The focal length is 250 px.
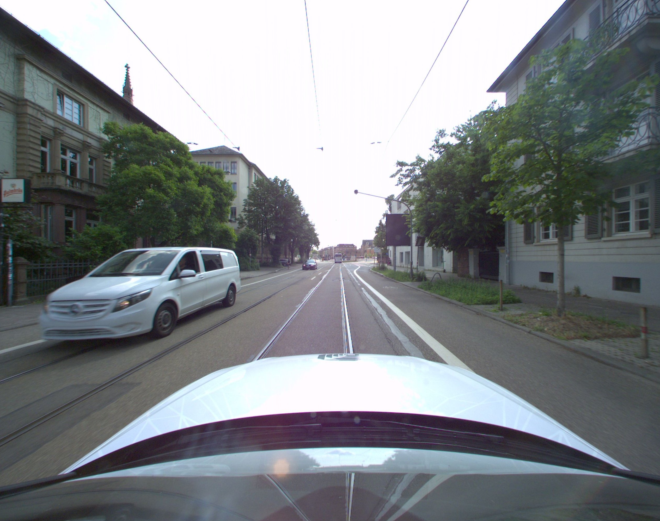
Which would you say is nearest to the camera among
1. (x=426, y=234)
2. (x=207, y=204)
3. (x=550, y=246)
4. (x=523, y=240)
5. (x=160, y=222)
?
(x=550, y=246)

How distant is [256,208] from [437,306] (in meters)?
38.8

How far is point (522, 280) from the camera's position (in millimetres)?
12439

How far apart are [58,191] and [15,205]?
19.2 feet

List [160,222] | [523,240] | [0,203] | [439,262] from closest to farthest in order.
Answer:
[0,203]
[523,240]
[160,222]
[439,262]

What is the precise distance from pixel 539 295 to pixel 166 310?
493 inches

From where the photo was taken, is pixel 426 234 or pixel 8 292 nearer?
pixel 8 292

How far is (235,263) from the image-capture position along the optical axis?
886 centimetres

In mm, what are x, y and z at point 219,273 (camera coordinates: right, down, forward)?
(-3240, 382, 7457)

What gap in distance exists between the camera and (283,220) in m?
41.6

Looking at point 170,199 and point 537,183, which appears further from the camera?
point 170,199

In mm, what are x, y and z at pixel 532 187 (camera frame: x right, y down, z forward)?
(4439, -1570, 5444)

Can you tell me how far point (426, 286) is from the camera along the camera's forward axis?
12.6 m

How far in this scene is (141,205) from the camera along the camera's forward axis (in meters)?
13.6

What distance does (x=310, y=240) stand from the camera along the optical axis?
242ft

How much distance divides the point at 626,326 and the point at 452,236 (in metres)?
10.1

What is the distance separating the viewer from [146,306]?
5.09 m

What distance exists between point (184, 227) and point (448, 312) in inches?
588

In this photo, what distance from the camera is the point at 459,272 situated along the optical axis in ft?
62.3

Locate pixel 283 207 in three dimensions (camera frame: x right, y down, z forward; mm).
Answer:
(-7849, -8885, 42759)

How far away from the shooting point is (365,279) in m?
19.3

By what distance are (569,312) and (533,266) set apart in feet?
20.5

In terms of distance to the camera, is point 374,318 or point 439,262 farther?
point 439,262
